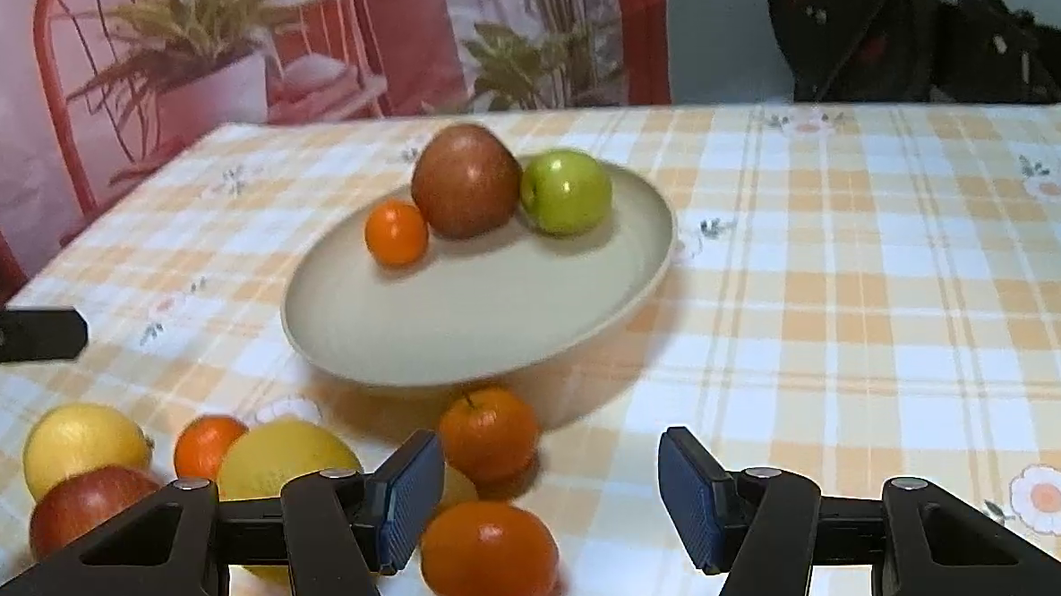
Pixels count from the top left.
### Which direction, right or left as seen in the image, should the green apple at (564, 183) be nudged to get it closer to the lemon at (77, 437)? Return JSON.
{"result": "left"}

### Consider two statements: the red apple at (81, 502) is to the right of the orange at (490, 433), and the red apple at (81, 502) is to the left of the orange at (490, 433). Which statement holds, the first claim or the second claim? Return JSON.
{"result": "the second claim"}

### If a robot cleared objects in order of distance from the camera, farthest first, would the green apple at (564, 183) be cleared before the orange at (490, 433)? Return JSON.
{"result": "yes"}

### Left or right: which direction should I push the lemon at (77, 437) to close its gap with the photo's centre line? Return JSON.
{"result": "right"}

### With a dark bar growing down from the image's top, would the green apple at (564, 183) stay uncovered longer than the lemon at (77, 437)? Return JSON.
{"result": "no"}

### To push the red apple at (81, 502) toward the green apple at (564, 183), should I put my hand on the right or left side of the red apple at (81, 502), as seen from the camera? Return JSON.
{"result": "left"}

